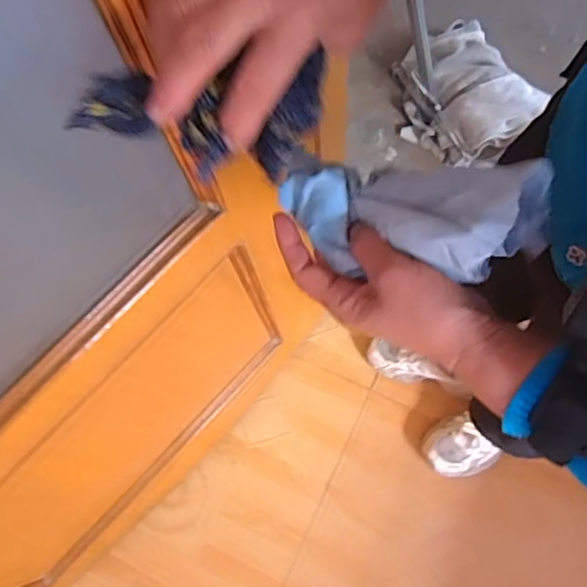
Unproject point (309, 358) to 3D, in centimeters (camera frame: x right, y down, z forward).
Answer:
(3.3, 13.9, 126.0)

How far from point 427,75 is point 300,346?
66.6 centimetres

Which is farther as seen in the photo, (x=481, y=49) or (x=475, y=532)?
(x=481, y=49)

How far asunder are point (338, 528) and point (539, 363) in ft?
3.075

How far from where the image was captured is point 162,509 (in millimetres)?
1168

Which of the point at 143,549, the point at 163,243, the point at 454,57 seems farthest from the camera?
the point at 454,57

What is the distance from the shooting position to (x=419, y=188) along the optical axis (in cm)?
34.0

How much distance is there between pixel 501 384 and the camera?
0.319 metres

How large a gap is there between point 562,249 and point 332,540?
92.8 centimetres

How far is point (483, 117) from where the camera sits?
1.277 meters

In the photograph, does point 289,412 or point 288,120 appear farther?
point 289,412

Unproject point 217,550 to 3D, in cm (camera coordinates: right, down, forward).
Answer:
(-14.6, 49.5, 112.8)

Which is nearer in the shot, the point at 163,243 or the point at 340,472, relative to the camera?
the point at 163,243

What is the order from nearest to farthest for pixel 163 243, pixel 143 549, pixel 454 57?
pixel 163 243, pixel 143 549, pixel 454 57

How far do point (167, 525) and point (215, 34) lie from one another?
107.3 cm

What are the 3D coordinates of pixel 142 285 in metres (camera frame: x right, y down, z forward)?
(-0.136, -0.007, 0.528)

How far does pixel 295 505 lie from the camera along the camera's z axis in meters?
1.165

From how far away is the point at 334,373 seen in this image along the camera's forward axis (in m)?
1.243

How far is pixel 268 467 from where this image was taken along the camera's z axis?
119.1 cm

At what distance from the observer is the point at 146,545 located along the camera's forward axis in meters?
1.133

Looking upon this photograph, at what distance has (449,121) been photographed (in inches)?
51.45

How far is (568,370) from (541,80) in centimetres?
132.9

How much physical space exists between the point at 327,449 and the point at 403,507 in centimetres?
18.4
